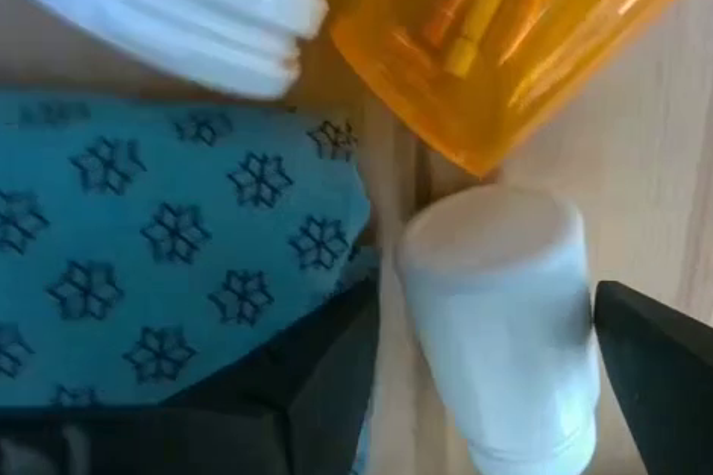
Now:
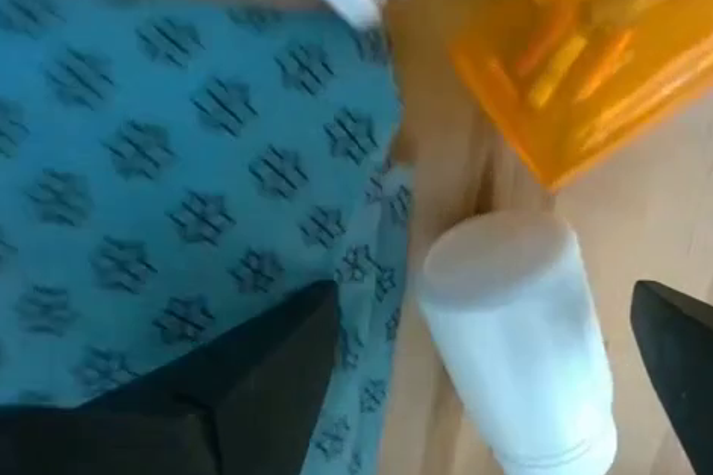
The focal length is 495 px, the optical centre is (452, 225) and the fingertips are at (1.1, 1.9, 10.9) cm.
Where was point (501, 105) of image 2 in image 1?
[412, 98]
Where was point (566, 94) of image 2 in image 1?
[490, 57]
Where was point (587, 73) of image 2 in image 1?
[510, 27]
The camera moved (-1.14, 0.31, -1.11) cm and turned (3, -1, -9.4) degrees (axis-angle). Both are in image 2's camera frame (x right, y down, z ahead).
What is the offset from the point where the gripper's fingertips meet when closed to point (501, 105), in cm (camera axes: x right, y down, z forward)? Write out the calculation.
In image 1: (412, 98)
Lens distortion: small
Without the rotation = (412, 98) rotated by (-3, 1, 9.4) degrees = (440, 121)
Shift in x = 440 − 501 = -61 px
Pixels from centre = 440 − 452 = -12 px
Depth = (focal length × move right − pixels from centre × move ahead) / shift = (495 × (-1.14) − (-12) × (-1.11)) / (-61) = (-564.3 − 13.32) / (-61) = -577.62 / (-61) = 9.5 cm
Right of the camera = (x − centre x) × depth / focal length = (501 − 452) × 9.5 / 495 = 0.9 cm
Down from the camera = (y − centre y) × depth / focal length = (105 − 225) × 9.5 / 495 = -2.3 cm
Offset = (right, down, depth) − fingertips = (0.9, -2.3, 9.5) − (1.1, 1.9, 10.9) = (-0.2, -4.2, -1.4) cm
Between the fingers? no
